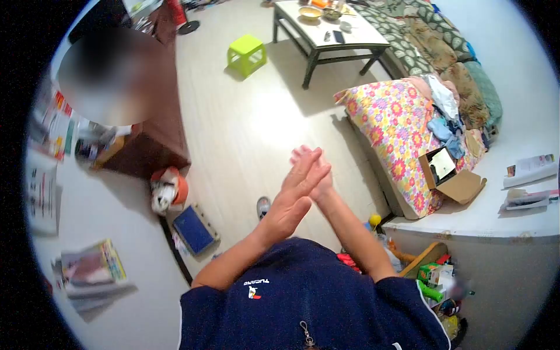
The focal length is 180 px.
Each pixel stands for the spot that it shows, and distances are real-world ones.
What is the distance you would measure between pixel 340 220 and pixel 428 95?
181.4 centimetres

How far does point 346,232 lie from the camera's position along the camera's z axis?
365mm

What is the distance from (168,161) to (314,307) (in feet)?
4.416

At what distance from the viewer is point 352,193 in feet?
4.973

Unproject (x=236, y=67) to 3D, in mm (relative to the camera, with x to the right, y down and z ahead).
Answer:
(-597, -1044, 1361)

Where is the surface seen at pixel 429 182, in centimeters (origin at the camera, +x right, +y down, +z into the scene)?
(95.9, 2.8, 107.3)

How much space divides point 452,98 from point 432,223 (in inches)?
64.31

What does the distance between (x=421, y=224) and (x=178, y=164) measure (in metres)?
1.792

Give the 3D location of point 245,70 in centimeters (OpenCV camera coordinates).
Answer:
(-51.4, -101.0, 139.7)

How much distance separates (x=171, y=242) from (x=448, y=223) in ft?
6.636

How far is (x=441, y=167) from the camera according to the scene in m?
1.105

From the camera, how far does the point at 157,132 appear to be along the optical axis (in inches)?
42.83

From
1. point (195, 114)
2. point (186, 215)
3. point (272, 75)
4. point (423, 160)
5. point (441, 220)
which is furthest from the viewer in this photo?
point (272, 75)

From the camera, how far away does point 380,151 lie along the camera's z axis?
1190 mm

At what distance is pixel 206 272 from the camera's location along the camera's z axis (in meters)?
0.268

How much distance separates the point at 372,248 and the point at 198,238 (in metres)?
1.295

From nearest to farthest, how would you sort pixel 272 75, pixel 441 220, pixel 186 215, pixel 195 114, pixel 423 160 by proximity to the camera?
pixel 441 220, pixel 423 160, pixel 186 215, pixel 195 114, pixel 272 75

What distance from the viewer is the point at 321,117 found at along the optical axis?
158.2 centimetres

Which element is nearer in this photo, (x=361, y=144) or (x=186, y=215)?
(x=186, y=215)

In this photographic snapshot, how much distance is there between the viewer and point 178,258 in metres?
1.172

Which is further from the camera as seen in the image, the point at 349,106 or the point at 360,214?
the point at 360,214

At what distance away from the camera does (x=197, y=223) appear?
47.13 inches
